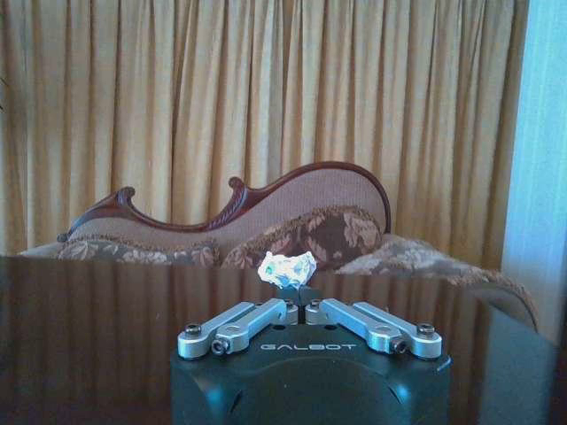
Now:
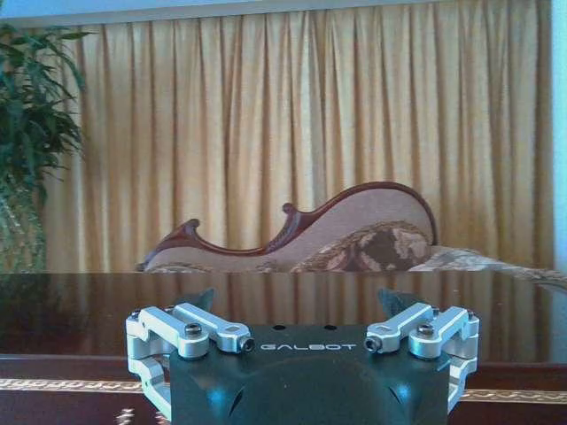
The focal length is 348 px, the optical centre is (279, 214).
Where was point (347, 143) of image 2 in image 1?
[308, 117]
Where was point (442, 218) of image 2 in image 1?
[398, 205]
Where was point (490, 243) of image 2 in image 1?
[442, 234]
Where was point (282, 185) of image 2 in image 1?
[234, 157]
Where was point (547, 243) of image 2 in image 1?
[497, 238]
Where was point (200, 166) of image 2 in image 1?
[144, 127]
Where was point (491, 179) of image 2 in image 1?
[451, 168]
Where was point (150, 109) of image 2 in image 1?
[88, 56]
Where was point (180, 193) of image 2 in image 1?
[119, 156]
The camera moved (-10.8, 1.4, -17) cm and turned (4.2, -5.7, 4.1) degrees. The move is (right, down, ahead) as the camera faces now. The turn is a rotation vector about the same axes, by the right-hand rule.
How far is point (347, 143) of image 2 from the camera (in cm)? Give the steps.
Match in image 1: (308, 117)
Lens distortion: small
With the camera's turn undone = (308, 117) rotated by (-4.2, 5.7, -4.1) degrees = (336, 140)
Parallax in x = 336 - 347 = -11 px
Pixels from centre = 336 - 279 = 57 px
Depth = (focal length × move right - pixels from centre × move ahead) / parallax = (348 × (-10.8) - 57 × (-17)) / (-11) = (-3758.4 - (-969)) / (-11) = -2789.4 / (-11) = 253.6 cm
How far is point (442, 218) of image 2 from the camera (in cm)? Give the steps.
Match in image 1: (398, 205)
Lens distortion: small
With the camera's turn undone = (398, 205) rotated by (-4.2, 5.7, -4.1) degrees = (438, 221)
Parallax in x = 438 - 442 = -4 px, too small to triangulate
Depth by eye ≈ 243.9 cm
